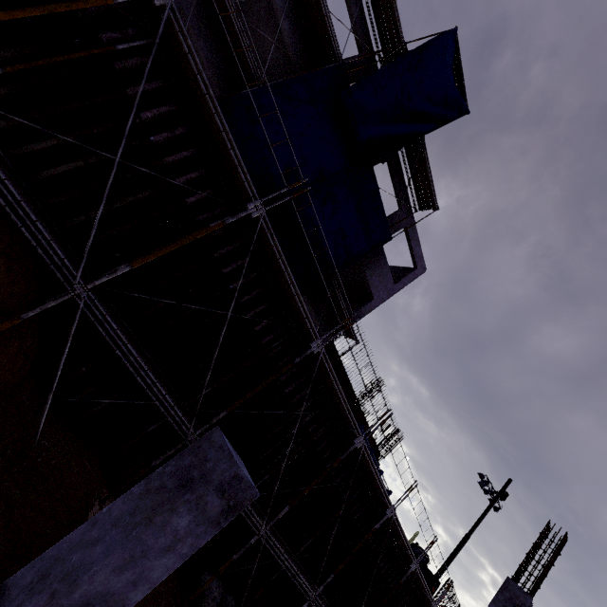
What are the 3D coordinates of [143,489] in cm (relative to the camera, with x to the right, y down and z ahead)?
(-158, 185, 301)

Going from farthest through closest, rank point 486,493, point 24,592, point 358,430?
point 486,493 > point 358,430 > point 24,592

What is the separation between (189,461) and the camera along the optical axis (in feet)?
10.2

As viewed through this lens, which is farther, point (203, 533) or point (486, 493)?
point (486, 493)

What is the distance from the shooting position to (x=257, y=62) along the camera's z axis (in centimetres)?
1631

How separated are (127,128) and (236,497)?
6.20 meters

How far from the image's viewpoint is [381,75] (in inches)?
527

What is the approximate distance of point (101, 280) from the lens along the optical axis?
225 inches

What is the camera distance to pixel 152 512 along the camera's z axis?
2723 mm

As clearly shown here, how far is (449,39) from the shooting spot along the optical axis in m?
15.1

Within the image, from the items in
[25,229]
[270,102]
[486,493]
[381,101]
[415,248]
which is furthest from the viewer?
[486,493]

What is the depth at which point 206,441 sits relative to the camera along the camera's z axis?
3275 mm

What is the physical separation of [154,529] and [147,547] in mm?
166

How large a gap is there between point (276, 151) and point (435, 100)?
951cm

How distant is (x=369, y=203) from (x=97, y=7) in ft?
37.0

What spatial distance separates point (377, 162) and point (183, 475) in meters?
17.4

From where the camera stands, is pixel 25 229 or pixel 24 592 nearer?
pixel 24 592

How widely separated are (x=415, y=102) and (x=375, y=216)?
5.74 meters

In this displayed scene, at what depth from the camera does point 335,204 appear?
13695mm

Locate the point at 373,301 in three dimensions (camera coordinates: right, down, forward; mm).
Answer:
(4188, -142, 18234)

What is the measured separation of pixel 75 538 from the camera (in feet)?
9.19

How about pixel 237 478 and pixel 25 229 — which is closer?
pixel 237 478

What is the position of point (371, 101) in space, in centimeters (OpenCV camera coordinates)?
(296, -883, 1323)
